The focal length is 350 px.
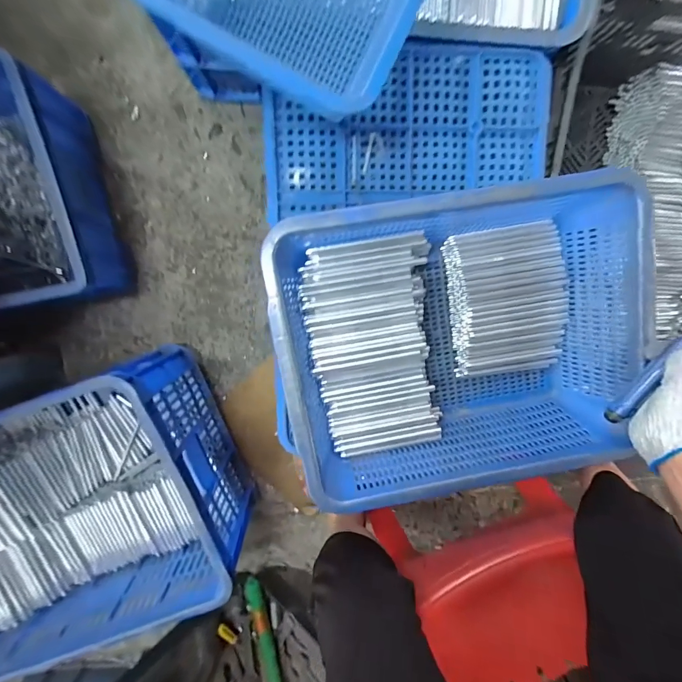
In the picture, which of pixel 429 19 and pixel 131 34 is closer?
pixel 429 19

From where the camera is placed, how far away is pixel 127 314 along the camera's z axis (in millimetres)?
745

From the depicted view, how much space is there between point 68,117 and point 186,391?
0.538 m

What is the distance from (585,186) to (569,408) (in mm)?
309

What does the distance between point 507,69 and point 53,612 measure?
1.247 m

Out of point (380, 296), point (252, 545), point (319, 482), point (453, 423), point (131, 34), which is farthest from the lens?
point (252, 545)

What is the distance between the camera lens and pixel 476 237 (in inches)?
18.80

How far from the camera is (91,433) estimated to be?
75.3 centimetres

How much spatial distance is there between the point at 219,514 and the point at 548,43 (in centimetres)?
91.5

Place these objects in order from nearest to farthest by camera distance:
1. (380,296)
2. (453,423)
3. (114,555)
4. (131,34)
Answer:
(380,296) → (453,423) → (131,34) → (114,555)

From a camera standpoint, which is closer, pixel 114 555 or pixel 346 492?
pixel 346 492

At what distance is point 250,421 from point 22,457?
42.9cm

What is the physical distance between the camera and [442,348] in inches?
21.03

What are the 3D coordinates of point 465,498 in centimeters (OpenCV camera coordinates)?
(31.3, 39.5, 87.7)

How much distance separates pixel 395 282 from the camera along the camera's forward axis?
46.2 cm

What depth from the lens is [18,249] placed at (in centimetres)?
66.0

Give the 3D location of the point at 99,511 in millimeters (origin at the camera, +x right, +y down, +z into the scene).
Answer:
(-499, 352, 721)

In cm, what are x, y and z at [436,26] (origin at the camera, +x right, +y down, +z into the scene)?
(12.9, -42.6, 47.3)

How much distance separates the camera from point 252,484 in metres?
0.812

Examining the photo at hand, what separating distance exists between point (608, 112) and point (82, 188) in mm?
1029

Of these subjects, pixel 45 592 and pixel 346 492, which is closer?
pixel 346 492

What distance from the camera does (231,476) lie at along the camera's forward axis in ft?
2.466

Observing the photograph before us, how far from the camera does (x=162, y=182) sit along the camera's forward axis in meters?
0.701
